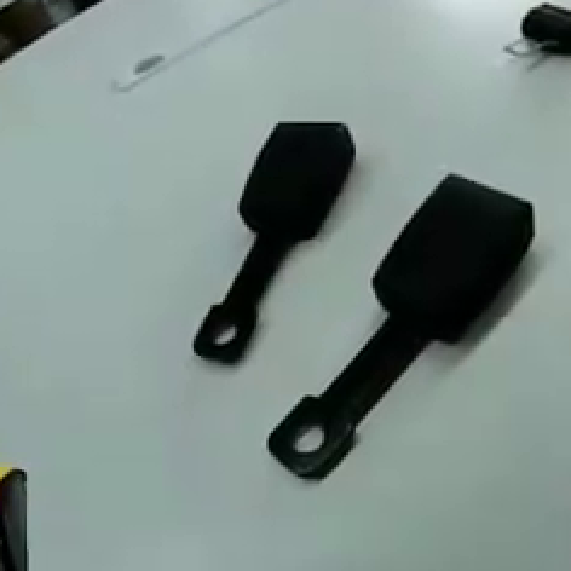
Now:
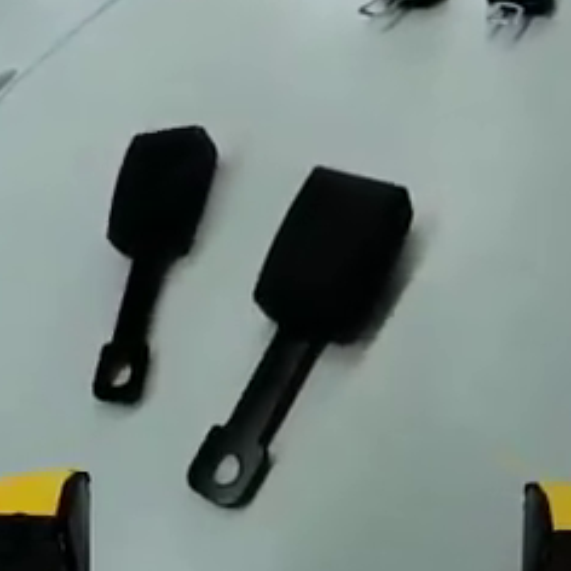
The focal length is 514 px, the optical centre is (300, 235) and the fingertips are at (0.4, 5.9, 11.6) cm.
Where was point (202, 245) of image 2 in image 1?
[328, 231]
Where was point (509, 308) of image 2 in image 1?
out of view
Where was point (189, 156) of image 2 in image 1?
[329, 149]
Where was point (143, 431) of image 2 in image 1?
[236, 391]
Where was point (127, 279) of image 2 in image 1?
[248, 250]
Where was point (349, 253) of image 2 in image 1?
[470, 257]
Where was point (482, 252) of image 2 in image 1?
out of view
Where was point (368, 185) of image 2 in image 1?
[497, 197]
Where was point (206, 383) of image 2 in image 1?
[308, 355]
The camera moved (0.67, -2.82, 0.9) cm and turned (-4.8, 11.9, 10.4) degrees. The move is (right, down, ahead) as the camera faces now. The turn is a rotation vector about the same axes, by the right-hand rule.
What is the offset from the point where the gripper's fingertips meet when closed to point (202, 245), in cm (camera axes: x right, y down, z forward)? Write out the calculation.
Match in image 1: (328, 231)
Lens distortion: small
Without the rotation = (328, 231) rotated by (4.8, -11.9, -10.4) degrees = (216, 192)
Disparity in y = 192 - 245 = -53 px
Pixels from centre = 192 - 235 = -43 px
Depth = (focal length * move down - pixels from centre * move ahead) / disparity = (514 * (-2.82) - (-43) * 0.9) / (-53) = (-1449.48 - (-38.7)) / (-53) = -1410.78 / (-53) = 26.6 cm
Right of the camera = (x - centre x) * depth / focal length = (202 - 300) * 26.6 / 514 = -5.1 cm
Down from the camera = (y - centre y) * depth / focal length = (245 - 235) * 26.6 / 514 = 0.5 cm
Offset = (right, down, depth) - fingertips = (-5.1, 0.5, 26.6) - (0.4, 5.9, 11.6) = (-5.5, -5.4, 15.0) cm
Would the fingertips close on that exact spot? no
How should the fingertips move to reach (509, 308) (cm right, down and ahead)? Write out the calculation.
Match in image 1: out of view, so can't triangulate
Depth by eye ≈ 21.4 cm
Right of the camera ≈ 9.3 cm
Down from the camera ≈ 3.2 cm
Offset = (right, down, depth) - fingertips = (9.3, 3.2, 21.4) - (0.4, 5.9, 11.6) = (8.9, -2.7, 9.8) cm
Would the fingertips close on that exact spot? no
